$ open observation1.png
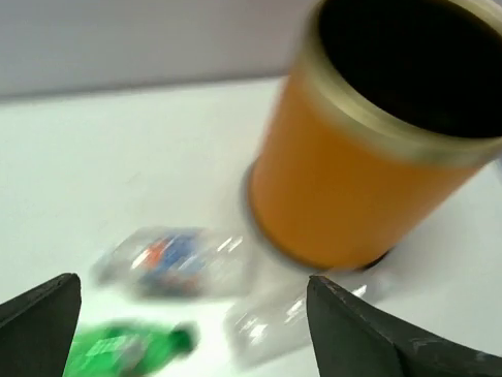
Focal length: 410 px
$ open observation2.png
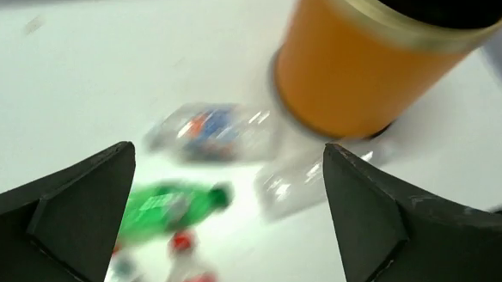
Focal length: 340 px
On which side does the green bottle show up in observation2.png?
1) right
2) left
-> 2
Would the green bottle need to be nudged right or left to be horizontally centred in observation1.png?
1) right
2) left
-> 1
